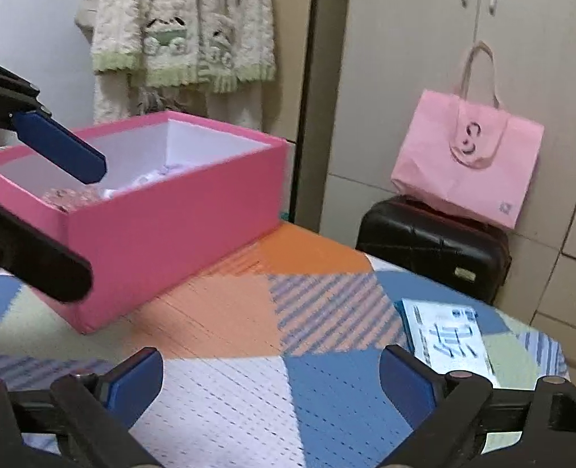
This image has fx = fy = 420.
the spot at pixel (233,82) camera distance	1.243 m
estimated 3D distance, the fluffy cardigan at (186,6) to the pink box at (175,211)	0.904 m
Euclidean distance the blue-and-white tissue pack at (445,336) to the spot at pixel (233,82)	1.103 m
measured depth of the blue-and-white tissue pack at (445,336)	0.337 m
